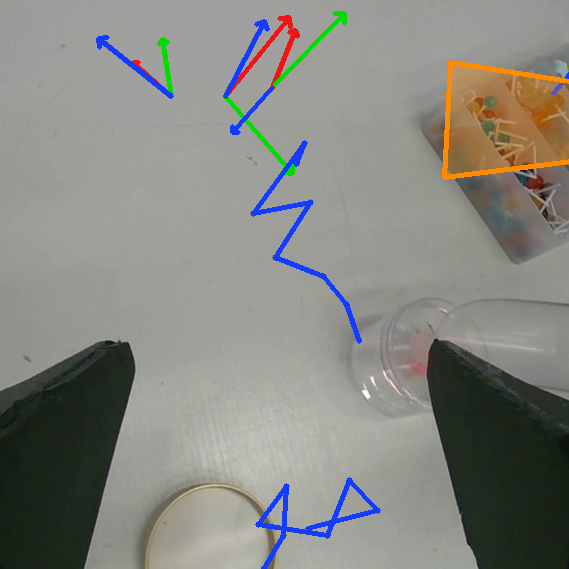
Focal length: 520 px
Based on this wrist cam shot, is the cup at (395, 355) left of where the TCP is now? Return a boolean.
False
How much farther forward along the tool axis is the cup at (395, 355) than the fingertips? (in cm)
13.9
